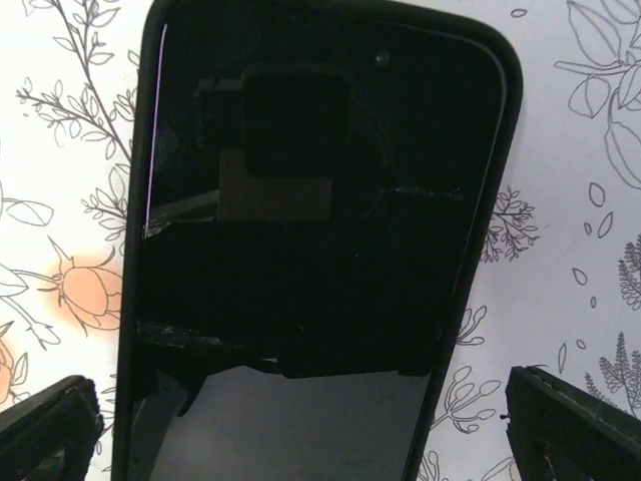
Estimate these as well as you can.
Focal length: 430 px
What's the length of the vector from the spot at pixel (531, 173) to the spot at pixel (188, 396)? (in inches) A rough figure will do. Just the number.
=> 4
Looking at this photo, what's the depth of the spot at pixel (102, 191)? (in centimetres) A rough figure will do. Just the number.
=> 10
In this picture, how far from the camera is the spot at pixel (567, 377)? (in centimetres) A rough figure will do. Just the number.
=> 12
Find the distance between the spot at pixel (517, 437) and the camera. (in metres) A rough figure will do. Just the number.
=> 0.09
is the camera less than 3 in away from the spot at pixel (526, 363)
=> No.
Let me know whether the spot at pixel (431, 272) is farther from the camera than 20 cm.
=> No.
